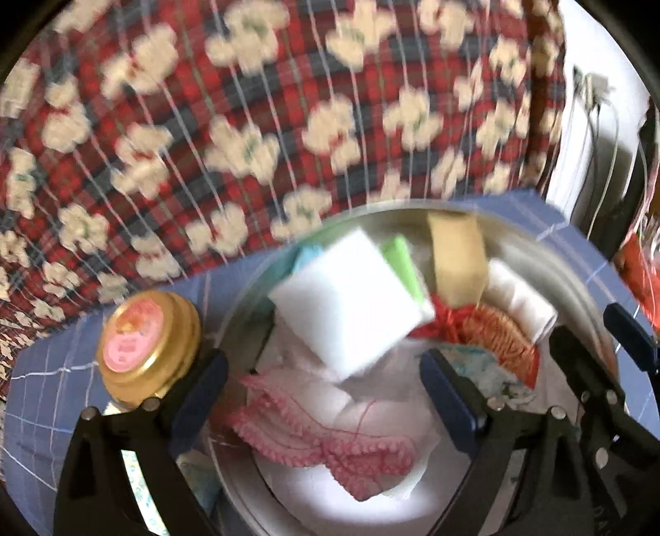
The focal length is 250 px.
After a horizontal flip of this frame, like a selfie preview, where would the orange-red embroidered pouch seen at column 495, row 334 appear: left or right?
left
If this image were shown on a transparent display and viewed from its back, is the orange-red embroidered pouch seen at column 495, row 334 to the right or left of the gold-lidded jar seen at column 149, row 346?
left
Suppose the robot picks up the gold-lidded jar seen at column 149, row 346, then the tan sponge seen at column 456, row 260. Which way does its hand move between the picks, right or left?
right
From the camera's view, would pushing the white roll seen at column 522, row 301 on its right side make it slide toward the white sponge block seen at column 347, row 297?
yes
